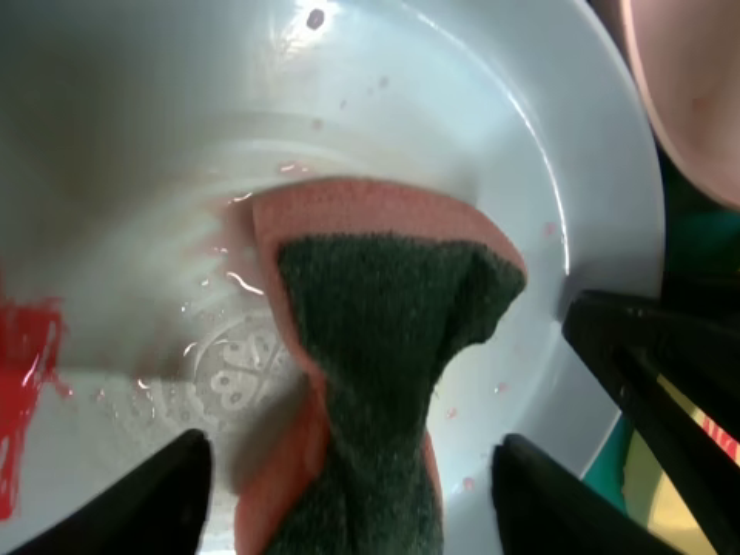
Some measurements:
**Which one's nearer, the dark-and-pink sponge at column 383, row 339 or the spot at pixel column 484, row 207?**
The nearer one is the dark-and-pink sponge at column 383, row 339.

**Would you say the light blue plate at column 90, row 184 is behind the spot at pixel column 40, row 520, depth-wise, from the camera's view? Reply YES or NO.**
NO

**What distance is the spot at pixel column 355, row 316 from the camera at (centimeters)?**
I'd estimate 8.1 centimeters.

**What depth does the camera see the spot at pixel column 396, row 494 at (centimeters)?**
It's 10.1 centimeters away.

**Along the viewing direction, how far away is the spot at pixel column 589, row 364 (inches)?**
Roughly 5.2 inches.

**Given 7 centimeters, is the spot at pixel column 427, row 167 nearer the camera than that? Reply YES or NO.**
NO

